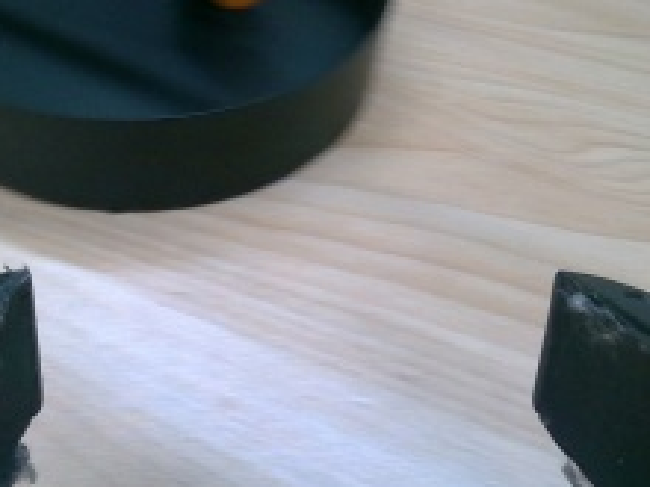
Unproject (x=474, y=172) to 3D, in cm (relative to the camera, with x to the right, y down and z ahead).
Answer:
(4.2, -2.0, 19.2)

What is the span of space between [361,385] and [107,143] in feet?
0.260

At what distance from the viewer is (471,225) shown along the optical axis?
178 mm

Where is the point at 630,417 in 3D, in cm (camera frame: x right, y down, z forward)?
(3.7, 2.1, 8.2)

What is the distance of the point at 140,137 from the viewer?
145 millimetres

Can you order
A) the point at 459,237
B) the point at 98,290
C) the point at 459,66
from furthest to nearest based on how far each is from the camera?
the point at 459,66 > the point at 459,237 > the point at 98,290

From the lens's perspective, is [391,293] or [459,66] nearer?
[391,293]

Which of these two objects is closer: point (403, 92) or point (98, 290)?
point (98, 290)

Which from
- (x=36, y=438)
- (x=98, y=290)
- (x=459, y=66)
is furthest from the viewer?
(x=459, y=66)

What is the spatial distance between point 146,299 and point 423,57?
13.3 cm

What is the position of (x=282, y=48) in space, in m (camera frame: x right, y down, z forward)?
(-0.015, -0.064, 0.214)

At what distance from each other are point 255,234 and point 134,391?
5.3cm

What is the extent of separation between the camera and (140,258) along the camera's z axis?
0.505ft

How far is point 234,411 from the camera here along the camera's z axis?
0.432 ft

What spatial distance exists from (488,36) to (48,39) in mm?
151

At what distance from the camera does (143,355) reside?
13.7 cm

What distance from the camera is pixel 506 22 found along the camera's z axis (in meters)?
0.249

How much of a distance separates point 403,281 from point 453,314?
14mm

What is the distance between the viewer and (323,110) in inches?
6.79

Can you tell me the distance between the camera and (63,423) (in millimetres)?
123

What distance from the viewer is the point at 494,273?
0.168 metres

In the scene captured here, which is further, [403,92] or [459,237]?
[403,92]

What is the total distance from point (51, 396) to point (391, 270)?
0.086 meters
